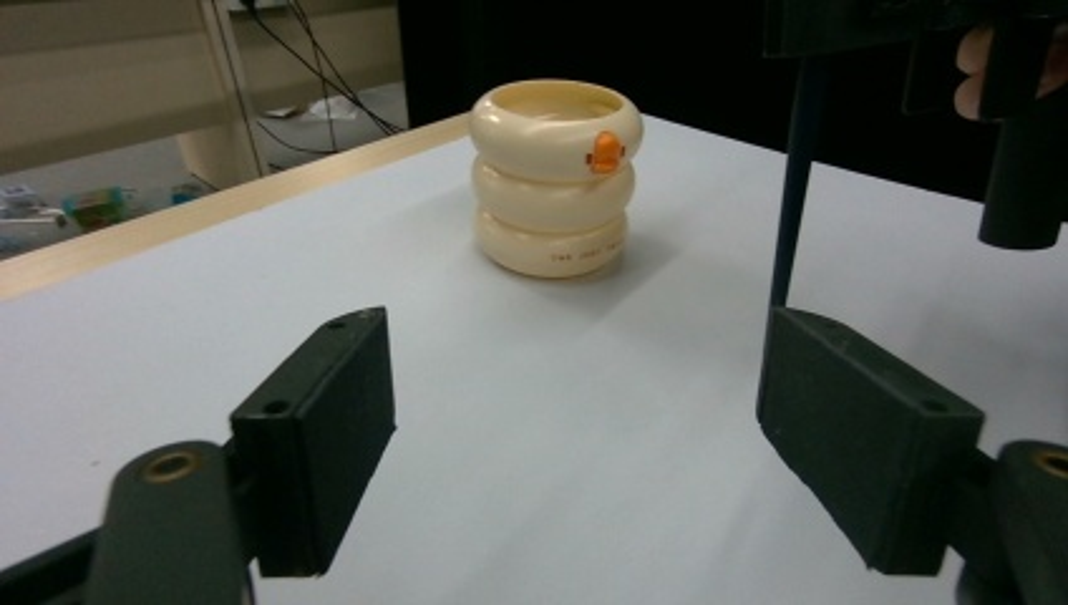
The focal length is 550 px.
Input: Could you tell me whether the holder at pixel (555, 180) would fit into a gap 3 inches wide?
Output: No
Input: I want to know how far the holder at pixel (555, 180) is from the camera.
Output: The camera is separated from the holder at pixel (555, 180) by 30.4 centimetres.
